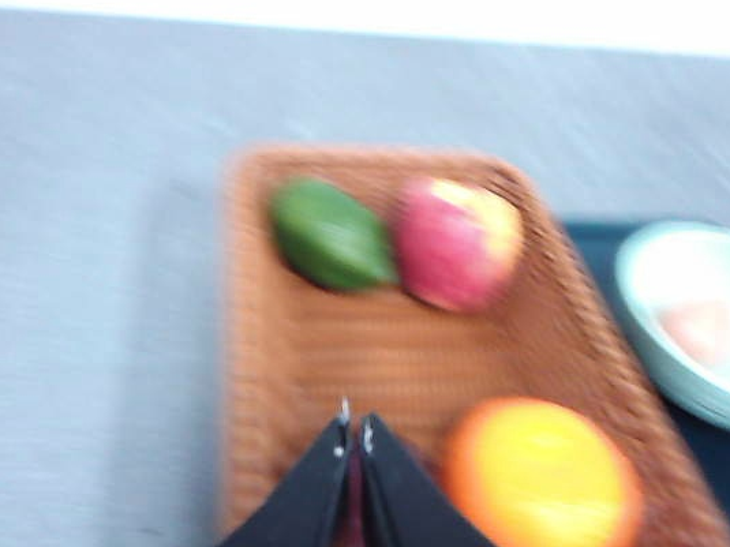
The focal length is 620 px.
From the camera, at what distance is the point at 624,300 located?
0.363 m

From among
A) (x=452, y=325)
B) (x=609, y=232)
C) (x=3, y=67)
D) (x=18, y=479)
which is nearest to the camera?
(x=18, y=479)

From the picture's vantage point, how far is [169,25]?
25.47 inches

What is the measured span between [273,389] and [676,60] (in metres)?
0.687

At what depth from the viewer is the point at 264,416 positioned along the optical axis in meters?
0.266

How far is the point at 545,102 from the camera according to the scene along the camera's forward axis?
0.633 meters

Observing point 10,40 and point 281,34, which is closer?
point 10,40

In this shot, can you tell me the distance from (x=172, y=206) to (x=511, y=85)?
38.3cm

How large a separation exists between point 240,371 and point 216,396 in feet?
0.243

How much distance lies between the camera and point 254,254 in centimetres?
33.2

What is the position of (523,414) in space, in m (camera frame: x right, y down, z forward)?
(0.071, 0.063, 0.277)

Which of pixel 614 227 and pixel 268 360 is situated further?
pixel 614 227

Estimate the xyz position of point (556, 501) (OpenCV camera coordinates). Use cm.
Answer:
(7.6, 9.1, 24.6)

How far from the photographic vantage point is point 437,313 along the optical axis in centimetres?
39.1

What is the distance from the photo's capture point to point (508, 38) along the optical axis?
0.718 m

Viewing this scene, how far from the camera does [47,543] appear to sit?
0.276 metres

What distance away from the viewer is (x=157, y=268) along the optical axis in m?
0.404

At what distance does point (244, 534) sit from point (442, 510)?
28 mm

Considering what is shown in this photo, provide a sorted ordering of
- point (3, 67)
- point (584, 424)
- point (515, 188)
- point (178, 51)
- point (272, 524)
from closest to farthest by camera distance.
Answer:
point (272, 524), point (584, 424), point (515, 188), point (3, 67), point (178, 51)

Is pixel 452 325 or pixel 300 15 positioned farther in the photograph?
pixel 300 15

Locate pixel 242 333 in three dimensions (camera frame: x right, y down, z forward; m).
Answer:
(-0.058, 0.028, 0.291)

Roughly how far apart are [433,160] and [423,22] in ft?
1.109

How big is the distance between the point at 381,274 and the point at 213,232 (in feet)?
0.451
